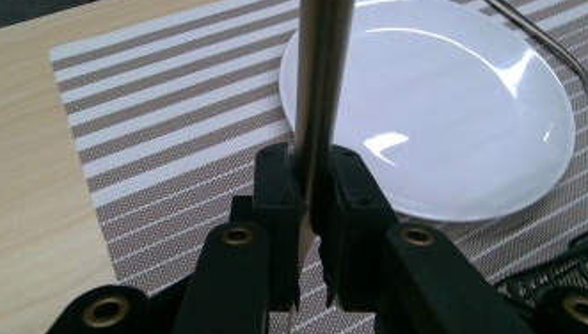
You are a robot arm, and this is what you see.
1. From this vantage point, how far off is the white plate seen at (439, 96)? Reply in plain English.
Seen from the camera, the white plate seen at (439, 96) lies at a depth of 29 centimeters.
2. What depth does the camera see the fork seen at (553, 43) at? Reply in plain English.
The z-distance from the camera to the fork seen at (553, 43) is 32 centimeters.
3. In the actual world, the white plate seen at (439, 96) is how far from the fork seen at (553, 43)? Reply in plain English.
The fork seen at (553, 43) lies at a distance from the white plate seen at (439, 96) of about 12 centimeters.
